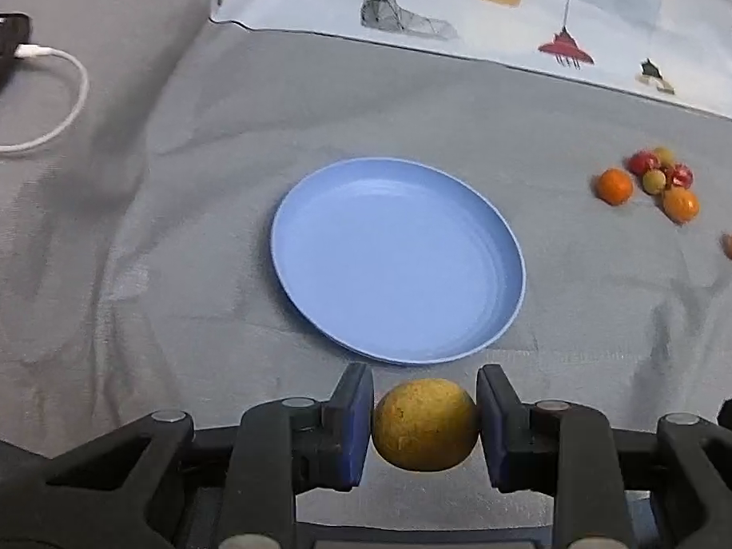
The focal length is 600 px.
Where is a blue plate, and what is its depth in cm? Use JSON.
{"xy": [389, 253], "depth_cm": 46.9}
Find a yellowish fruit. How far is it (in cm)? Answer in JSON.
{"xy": [425, 419], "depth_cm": 12.5}
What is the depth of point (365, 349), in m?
0.399
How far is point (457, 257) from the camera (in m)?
0.480
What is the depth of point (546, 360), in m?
0.443
